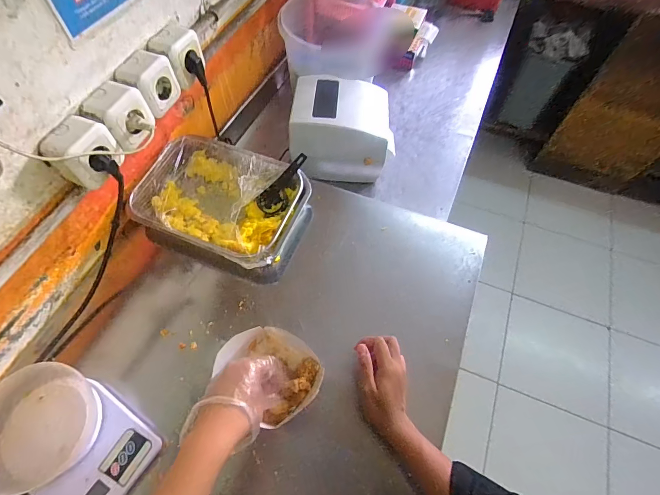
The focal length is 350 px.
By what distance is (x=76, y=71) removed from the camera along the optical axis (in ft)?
1.671

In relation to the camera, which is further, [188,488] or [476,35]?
[476,35]

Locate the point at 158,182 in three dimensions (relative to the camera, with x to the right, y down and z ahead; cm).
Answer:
(-33.0, -12.5, 68.4)

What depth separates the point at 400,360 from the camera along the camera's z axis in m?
0.526

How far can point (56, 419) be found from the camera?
1.607ft

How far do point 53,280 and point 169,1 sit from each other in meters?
0.520

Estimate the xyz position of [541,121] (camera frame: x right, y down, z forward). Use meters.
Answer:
(1.106, -0.661, 1.854)

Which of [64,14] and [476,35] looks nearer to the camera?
[64,14]

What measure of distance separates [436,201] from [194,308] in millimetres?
675

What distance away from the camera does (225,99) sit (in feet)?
2.854

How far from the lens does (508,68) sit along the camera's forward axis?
2.098 meters

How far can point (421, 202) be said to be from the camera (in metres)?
0.857

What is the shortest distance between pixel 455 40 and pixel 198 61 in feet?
3.174

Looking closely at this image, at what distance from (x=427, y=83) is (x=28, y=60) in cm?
100.4

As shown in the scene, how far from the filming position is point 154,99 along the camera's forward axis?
596mm

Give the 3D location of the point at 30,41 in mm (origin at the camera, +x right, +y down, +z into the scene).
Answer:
(-374, -258, 445)

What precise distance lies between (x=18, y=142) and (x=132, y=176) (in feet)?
0.670

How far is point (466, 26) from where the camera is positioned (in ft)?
4.139

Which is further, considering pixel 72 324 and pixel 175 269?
pixel 175 269

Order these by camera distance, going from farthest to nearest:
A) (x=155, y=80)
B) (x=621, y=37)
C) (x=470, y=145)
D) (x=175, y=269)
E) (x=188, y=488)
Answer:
(x=621, y=37)
(x=470, y=145)
(x=175, y=269)
(x=155, y=80)
(x=188, y=488)

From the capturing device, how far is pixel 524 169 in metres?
2.034

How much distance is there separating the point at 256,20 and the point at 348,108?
351 mm

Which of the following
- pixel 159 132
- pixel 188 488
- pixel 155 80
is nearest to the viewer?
pixel 188 488
